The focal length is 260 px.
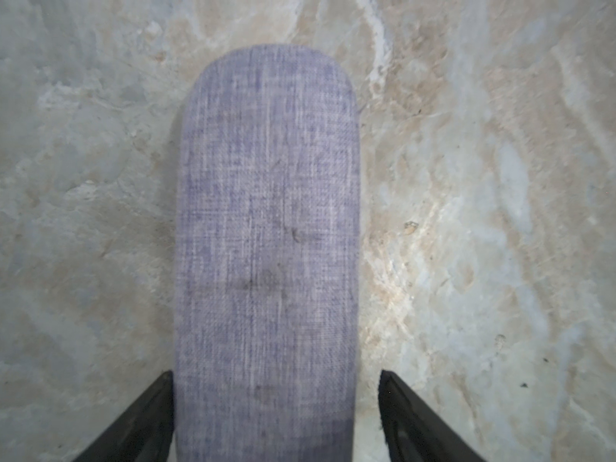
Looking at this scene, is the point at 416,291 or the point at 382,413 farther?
the point at 416,291

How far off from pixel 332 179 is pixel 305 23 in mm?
80

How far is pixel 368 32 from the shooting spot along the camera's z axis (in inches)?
4.72

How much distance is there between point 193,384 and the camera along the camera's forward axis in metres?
0.07

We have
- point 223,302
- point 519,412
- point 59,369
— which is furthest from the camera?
point 519,412

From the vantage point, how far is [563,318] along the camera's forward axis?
0.415 feet

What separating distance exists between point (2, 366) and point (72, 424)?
0.04 m

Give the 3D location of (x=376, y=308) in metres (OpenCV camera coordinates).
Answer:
(0.029, 0.032, 0.117)

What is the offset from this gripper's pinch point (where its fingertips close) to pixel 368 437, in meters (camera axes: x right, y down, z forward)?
(0.036, 0.033, 0.021)

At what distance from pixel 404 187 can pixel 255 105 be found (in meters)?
0.07

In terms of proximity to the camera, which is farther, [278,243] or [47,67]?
[47,67]

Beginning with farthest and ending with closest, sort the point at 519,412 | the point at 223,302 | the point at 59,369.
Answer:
the point at 519,412 > the point at 59,369 > the point at 223,302

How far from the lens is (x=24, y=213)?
0.10 metres

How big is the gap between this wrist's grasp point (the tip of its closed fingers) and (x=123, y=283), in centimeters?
7.7

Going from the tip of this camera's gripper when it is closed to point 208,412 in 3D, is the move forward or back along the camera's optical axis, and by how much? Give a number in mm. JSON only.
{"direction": "back", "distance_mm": 20}

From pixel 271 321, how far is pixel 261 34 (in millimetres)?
114

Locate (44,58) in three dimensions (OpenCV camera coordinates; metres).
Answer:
(-0.117, -0.072, 0.104)

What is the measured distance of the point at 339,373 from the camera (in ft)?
0.27

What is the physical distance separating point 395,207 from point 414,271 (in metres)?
0.03

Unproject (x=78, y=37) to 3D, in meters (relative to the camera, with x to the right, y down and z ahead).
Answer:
(-0.102, -0.081, 0.106)

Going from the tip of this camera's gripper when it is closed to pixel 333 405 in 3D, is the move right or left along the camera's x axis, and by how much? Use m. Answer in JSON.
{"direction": "right", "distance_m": 0.018}

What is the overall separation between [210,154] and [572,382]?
0.575 feet

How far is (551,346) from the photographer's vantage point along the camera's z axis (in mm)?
125

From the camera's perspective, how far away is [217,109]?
81mm

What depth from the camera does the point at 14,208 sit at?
0.330ft

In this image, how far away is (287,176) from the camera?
0.259 ft

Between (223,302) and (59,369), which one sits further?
(59,369)
